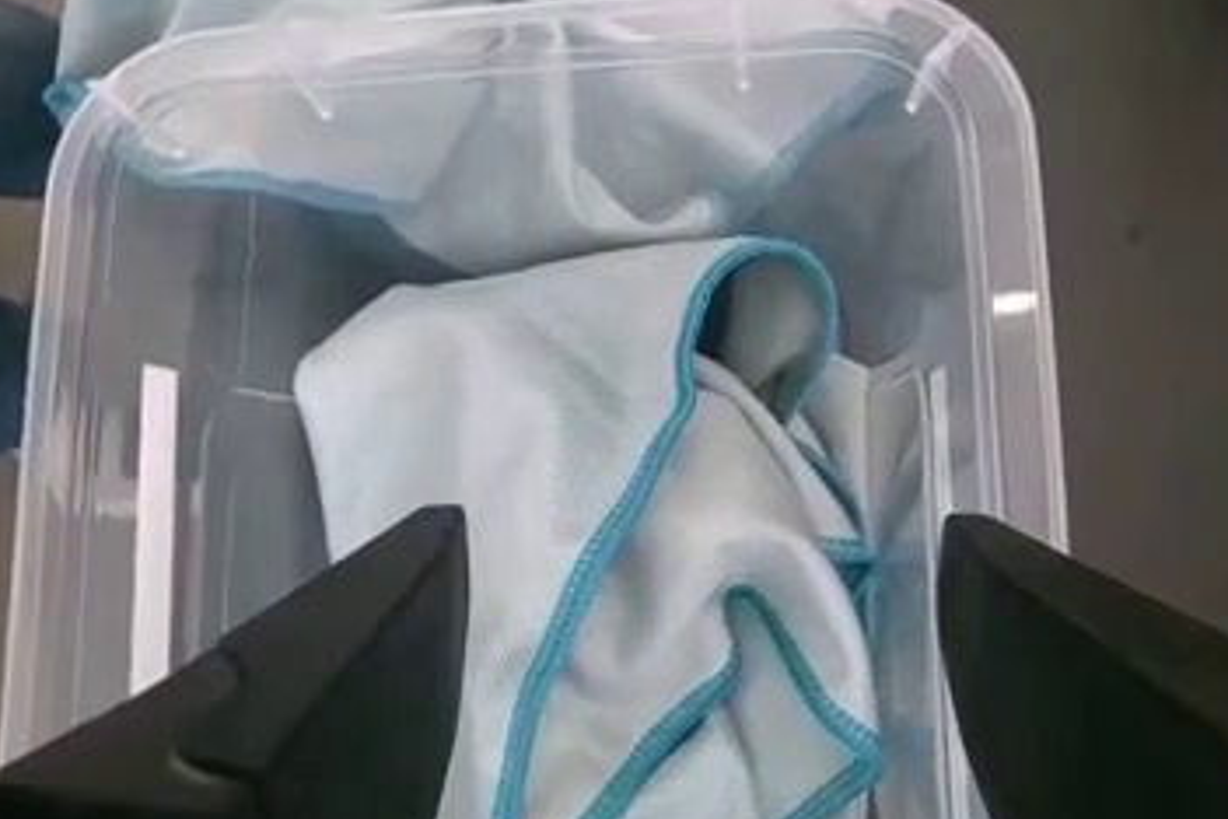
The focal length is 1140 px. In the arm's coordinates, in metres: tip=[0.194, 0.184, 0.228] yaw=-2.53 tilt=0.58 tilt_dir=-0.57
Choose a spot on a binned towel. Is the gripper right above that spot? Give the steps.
Binned towel: pixel (603, 593)
Where the gripper would land: (817, 556)
Gap right in the image ≈ -0.046 m
Gap up in the image ≈ -0.008 m
Image right, in the arm's axes = (cos(yaw), sin(yaw)) = (cos(-2.53), sin(-2.53)) = (-0.819, -0.574)
Image up, in the arm's axes = (-sin(yaw), cos(yaw)) = (0.574, -0.819)
Move = gap right × image right + gap up × image up = -0.046 × (-0.819, -0.574) + (-0.008) × (0.574, -0.819) = (0.033, 0.033) m
Goal = tip + move = (0.194, 0.184) + (0.033, 0.033) = (0.227, 0.217) m
Distance to move = √(0.033² + 0.033²) = 0.047 m
Lined up (within 0.02 m)? 0.047 ≥ 0.02, so no
